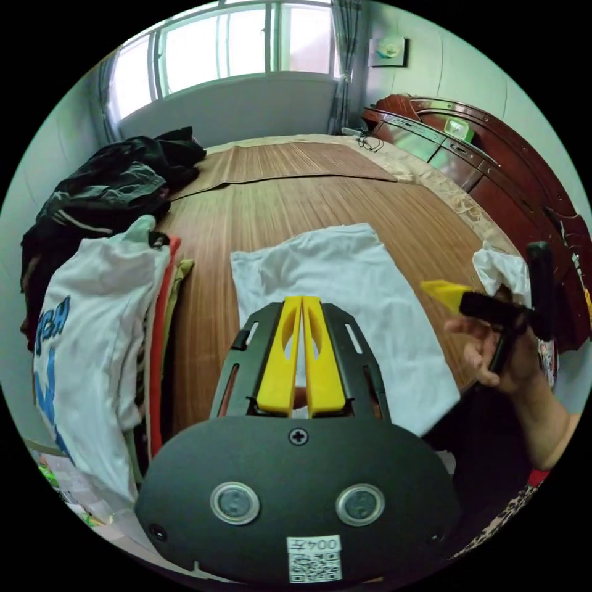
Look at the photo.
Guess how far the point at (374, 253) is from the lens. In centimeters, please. Looking through the camera, the point at (374, 253) is about 34.0 centimeters away.
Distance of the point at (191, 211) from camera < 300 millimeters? no
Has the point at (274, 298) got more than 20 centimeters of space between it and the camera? yes
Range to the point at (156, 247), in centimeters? Relative to the camera, the point at (156, 247) sits at a depth of 22.8 centimeters.
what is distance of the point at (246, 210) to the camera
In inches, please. The distance between the lens and the point at (246, 210) is 17.1 inches.
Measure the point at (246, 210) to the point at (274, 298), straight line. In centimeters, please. The straight-line distance between the point at (246, 210) and the point at (274, 298) is 30.9 centimeters.
